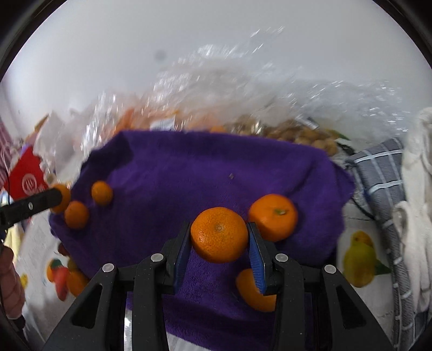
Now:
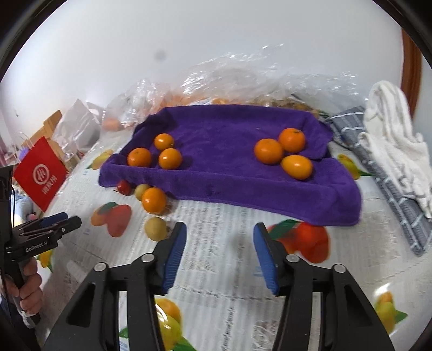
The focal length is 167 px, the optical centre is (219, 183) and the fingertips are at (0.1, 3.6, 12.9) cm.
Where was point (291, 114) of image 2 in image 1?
[291, 151]
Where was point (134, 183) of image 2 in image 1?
[69, 250]
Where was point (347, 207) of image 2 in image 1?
out of view
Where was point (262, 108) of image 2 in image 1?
[243, 139]
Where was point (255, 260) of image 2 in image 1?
out of view
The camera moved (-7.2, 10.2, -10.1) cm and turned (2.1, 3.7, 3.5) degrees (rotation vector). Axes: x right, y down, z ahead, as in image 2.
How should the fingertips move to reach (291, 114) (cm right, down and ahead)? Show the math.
Match in image 1: (291, 151)
Lens distortion: too large to triangulate
Depth by eye: about 28.2 cm
Right of the camera: about 14.1 cm
Down from the camera: about -13.5 cm
Offset = (right, down, depth) - fingertips = (14.1, -13.5, 28.2) - (0.1, 3.6, 12.9) = (14.0, -17.1, 15.3) cm
Between the fingers? no
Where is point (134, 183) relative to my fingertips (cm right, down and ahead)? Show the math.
Match in image 1: (69, 250)
Lens distortion: too large to triangulate
Depth by eye: about 22.2 cm
Right of the camera: about -12.4 cm
Down from the camera: about -0.1 cm
Offset = (right, down, depth) - fingertips = (-12.4, -0.1, 22.2) - (0.1, 3.6, 12.9) = (-12.5, -3.7, 9.3) cm
Between the fingers? no
